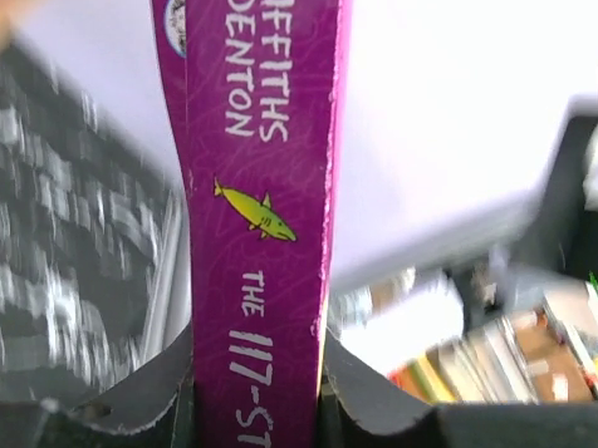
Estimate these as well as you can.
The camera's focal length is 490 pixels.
Operator: How much extra distance from the camera does the surface at [483, 367] have compared with the surface at [40, 4]? Tell me briefly.
Robot: Roughly 25.5 cm.
Operator: How far is the surface at [412, 354] away from the surface at [300, 198]? Tell me briefly.
Robot: Roughly 44.9 cm.
Operator: Find the distance between the surface at [300, 198] and the camera. Tell me briefly.
Robot: Estimated at 7.2 cm.
Operator: So how far away from us is the surface at [421, 235] in this picture? Tell me briefly.
Robot: Somewhere near 75.2 cm.
Operator: Find the real distance, not the image one, between the surface at [483, 367] and the surface at [421, 235]. Tell me briefly.
Robot: It's about 21.9 cm.
Operator: Distance, the surface at [133, 1] to the surface at [486, 311]? Tell me briefly.
Robot: About 49.9 cm apart.
Operator: Is the separation between the surface at [133, 1] and the camera under 32 cm?
Robot: no
Operator: depth from camera for the surface at [412, 354]
Tell me briefly.
Robot: 48.6 cm.
